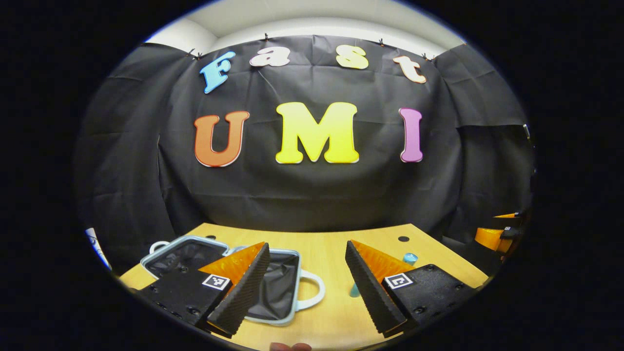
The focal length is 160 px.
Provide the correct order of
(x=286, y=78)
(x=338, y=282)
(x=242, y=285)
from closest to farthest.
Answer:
(x=242, y=285), (x=338, y=282), (x=286, y=78)

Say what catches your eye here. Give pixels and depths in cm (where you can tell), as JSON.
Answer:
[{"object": "blue-capped bottle", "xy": [409, 257]}, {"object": "small grey suitcase", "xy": [285, 285], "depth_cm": 29.3}]

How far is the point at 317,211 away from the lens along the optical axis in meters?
0.649

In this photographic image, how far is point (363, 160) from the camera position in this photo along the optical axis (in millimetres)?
613

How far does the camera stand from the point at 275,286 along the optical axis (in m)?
0.285

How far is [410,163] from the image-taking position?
61.0 cm

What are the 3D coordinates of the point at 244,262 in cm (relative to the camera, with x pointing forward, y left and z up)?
(9.2, 5.0, -7.3)

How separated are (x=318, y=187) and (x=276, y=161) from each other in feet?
0.693

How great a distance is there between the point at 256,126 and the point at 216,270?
0.642 m

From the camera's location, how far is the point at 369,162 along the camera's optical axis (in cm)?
61.3

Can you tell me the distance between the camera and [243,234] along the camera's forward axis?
0.584 meters

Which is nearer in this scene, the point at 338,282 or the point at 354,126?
the point at 338,282

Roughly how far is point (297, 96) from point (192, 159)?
615 mm

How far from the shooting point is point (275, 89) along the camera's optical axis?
0.580 metres

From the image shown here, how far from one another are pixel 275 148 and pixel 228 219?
1.480ft

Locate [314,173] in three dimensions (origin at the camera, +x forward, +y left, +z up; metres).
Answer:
(0.622, -0.012, 0.018)

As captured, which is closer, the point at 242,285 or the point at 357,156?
the point at 242,285

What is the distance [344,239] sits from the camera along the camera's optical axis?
0.564 meters
